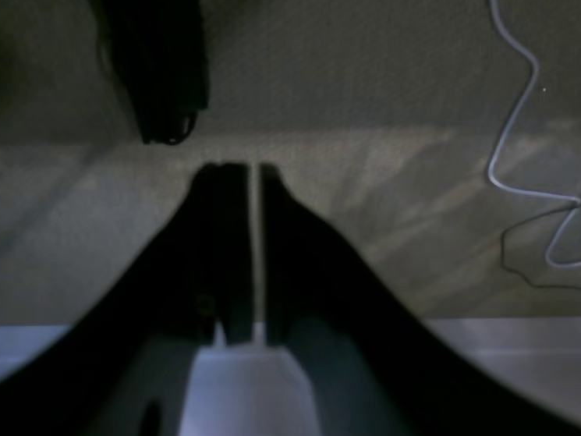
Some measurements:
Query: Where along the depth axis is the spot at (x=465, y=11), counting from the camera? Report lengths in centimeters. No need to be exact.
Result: 59 centimeters
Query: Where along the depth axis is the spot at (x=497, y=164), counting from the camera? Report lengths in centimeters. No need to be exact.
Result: 80 centimeters
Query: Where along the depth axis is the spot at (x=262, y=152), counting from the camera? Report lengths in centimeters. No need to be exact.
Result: 75 centimeters
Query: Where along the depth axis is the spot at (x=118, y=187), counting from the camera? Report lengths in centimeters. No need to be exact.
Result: 79 centimeters
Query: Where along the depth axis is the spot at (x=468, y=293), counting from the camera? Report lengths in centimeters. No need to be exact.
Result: 112 centimeters
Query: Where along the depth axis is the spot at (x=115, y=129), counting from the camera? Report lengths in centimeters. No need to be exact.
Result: 69 centimeters
